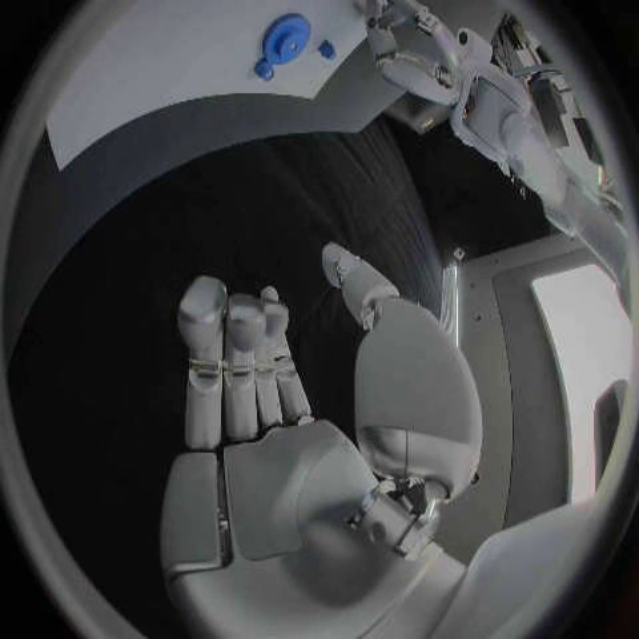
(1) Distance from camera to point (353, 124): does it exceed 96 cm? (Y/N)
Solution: N
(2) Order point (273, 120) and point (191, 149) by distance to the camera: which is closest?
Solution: Point (191, 149)
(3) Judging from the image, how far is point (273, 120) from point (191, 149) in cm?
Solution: 17 cm
